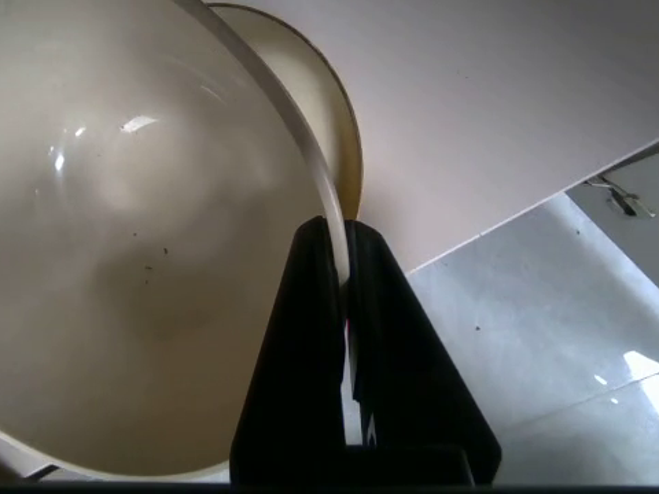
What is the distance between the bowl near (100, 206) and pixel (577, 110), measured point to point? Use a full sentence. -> The estimated distance from pixel (577, 110) to the bowl near (100, 206) is 195 mm.
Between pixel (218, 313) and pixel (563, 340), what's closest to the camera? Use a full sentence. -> For pixel (218, 313) versus pixel (563, 340), closer to the camera is pixel (218, 313).
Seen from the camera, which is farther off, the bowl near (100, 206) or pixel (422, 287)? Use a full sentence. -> Of the bowl near (100, 206) and pixel (422, 287), the one sitting further away is pixel (422, 287).
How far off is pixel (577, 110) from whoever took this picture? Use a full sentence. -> The picture puts pixel (577, 110) at a depth of 178 mm.
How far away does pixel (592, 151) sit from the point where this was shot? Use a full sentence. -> The distance from the camera to pixel (592, 151) is 177 mm.
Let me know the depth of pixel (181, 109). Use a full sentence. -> Relative to the camera, pixel (181, 109) sits at a depth of 167 mm.
